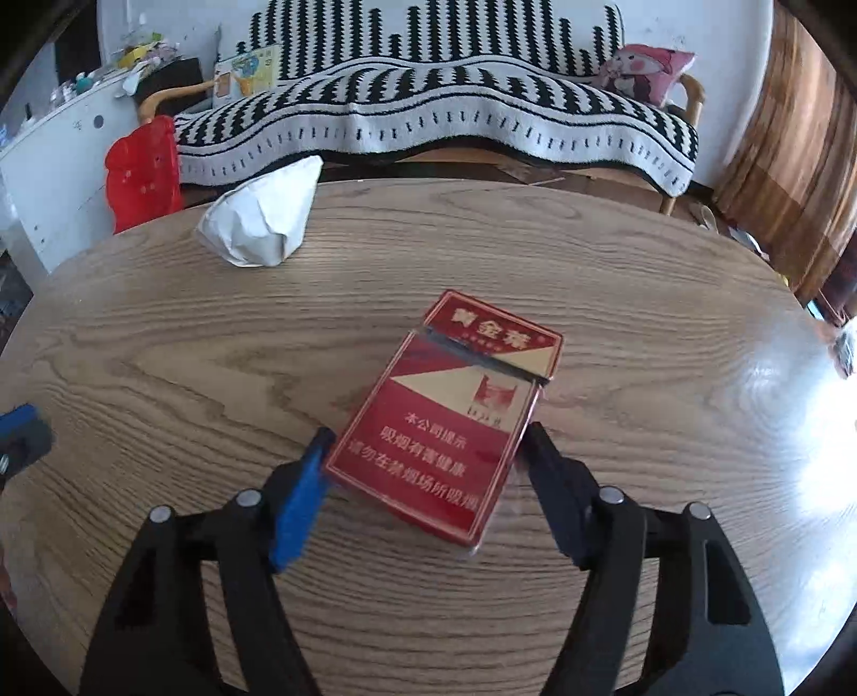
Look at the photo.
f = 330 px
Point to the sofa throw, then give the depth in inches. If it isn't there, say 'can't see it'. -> column 429, row 118, 23 inches
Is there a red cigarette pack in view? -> Yes
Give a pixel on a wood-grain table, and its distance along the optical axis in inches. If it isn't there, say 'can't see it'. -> column 642, row 268, 7 inches
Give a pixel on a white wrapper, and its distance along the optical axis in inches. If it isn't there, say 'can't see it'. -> column 263, row 214, 6 inches
